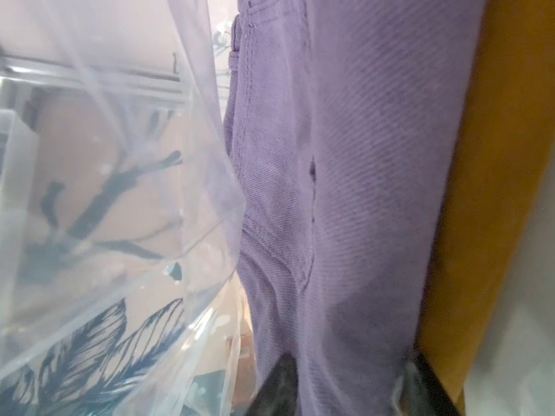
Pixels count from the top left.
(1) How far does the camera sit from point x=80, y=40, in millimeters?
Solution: 558 mm
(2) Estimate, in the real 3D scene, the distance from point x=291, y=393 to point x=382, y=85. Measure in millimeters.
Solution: 73 mm
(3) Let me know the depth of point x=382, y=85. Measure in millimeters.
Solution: 61 mm
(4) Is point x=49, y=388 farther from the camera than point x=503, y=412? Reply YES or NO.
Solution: YES
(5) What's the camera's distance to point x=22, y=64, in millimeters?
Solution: 587 mm
